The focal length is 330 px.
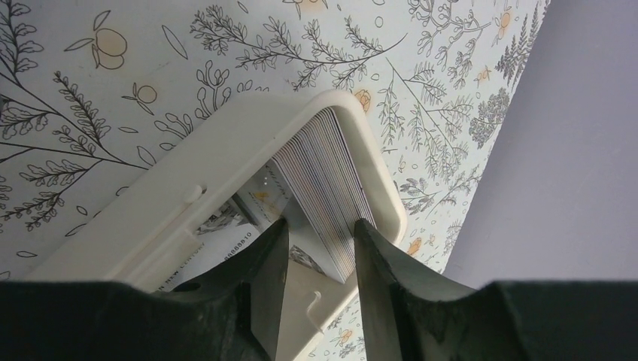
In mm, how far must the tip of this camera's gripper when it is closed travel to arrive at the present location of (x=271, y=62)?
79

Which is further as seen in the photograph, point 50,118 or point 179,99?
point 179,99

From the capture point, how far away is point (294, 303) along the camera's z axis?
0.156 meters

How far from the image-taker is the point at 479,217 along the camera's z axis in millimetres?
371

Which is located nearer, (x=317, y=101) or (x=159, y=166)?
(x=317, y=101)

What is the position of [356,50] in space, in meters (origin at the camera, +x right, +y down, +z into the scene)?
(0.019, -0.075, 0.181)

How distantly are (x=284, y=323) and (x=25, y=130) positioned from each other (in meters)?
0.124

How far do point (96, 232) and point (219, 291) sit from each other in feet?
0.246

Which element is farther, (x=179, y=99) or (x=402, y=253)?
(x=179, y=99)

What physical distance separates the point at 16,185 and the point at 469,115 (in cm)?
29.8

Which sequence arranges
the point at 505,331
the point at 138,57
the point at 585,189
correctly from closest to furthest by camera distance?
the point at 505,331 → the point at 138,57 → the point at 585,189

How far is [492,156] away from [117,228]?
352 millimetres

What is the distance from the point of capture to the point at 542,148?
1.063ft

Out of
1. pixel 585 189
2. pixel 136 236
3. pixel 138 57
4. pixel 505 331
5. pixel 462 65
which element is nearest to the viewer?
pixel 505 331

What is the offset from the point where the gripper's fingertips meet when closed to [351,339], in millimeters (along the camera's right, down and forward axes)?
(29, 130, 160)

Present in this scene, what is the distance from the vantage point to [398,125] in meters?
0.229

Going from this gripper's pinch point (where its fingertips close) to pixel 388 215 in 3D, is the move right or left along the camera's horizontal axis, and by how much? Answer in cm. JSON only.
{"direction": "right", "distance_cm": 3.2}

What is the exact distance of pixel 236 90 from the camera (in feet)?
0.485

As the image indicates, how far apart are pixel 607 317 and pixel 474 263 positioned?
15.34 inches

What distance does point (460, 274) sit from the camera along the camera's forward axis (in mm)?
393

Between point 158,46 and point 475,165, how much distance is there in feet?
0.991

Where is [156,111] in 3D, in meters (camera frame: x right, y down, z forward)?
(-0.067, -0.029, 0.131)

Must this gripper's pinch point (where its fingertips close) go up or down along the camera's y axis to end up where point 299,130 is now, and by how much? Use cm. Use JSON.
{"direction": "up", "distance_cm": 3.6}

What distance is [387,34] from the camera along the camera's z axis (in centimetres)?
19.1

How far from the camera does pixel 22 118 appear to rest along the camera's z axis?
0.349ft

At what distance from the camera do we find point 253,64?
0.485 ft

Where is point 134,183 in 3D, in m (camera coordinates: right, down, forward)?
(-0.078, 0.000, 0.133)
